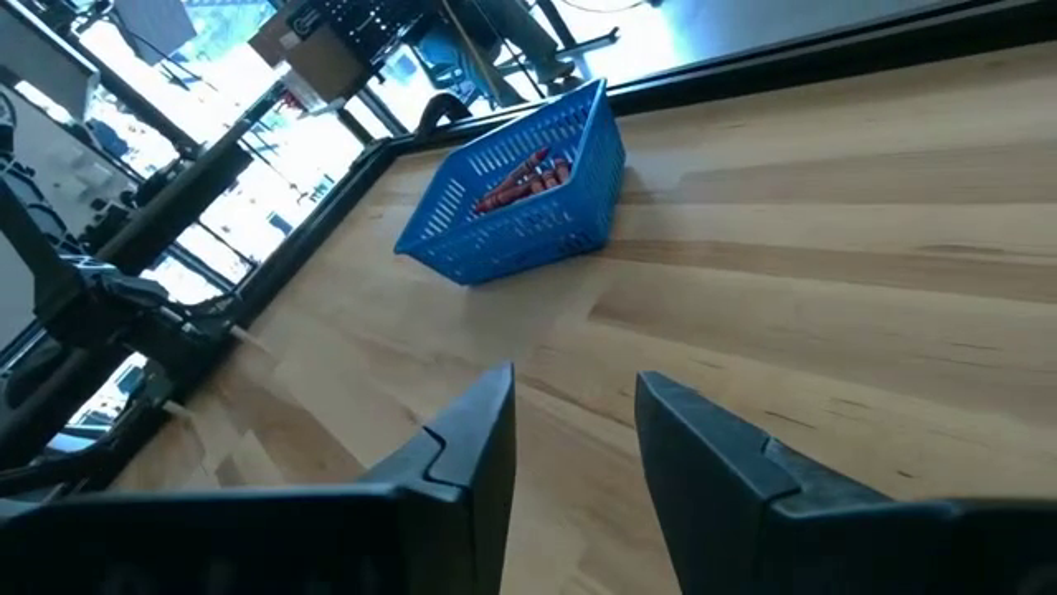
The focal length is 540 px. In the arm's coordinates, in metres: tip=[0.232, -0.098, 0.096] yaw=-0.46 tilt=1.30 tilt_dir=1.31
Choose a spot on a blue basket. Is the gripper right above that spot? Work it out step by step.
Blue basket: pixel (474, 247)
Where the gripper would land: (780, 581)
Error right in the picture ≈ -0.108 m
Error up in the picture ≈ 0.219 m
Picture right, in the arm's axes = (cos(yaw), sin(yaw)) = (cos(-0.46), sin(-0.46)) = (0.896, -0.444)
Picture up, in the arm's axes = (-sin(yaw), cos(yaw)) = (0.444, 0.896)
Move = error right · picture right + error up · picture up = -0.108 · (0.896, -0.444) + 0.219 · (0.444, 0.896) = (0.000, 0.244) m
New position = tip + move = (0.232, -0.098) + (0.000, 0.244) = (0.232, 0.146) m
Distance to move = √(0.000² + 0.244²) = 0.244 m
Lined up (within 0.02 m)? 0.244 ≥ 0.02, so no
